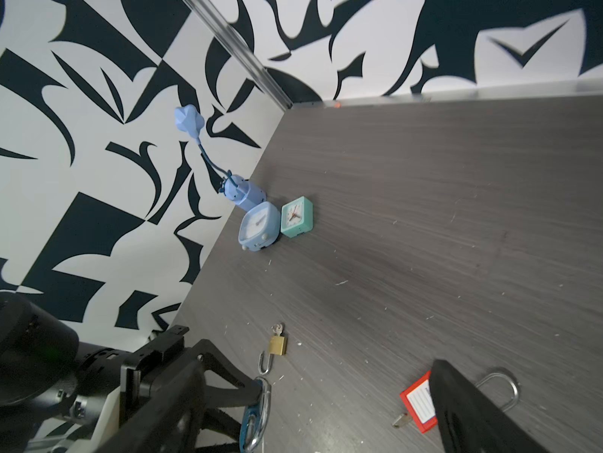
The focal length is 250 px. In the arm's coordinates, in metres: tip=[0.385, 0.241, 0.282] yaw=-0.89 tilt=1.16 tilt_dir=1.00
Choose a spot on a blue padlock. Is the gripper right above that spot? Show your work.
Blue padlock: at (253, 419)
Going straight down, the gripper lands at: (457, 396)
Offset right in the picture ≈ -0.127 m
Offset up in the picture ≈ -0.015 m
Picture right, in the arm's axes = (cos(yaw), sin(yaw)) = (cos(-0.89), sin(-0.89)) = (0.629, -0.777)
Picture up, in the arm's axes = (-sin(yaw), cos(yaw)) = (0.777, 0.629)
Move = offset right × picture right + offset up × picture up = -0.127 × (0.629, -0.777) + (-0.015) × (0.777, 0.629) = (-0.092, 0.089) m
New position = tip + move = (0.385, 0.241) + (-0.092, 0.089) = (0.293, 0.330) m
Length of the move = √((-0.092)² + 0.089²) = 0.128 m
Lined up (within 0.02 m)? 0.128 ≥ 0.02, so no
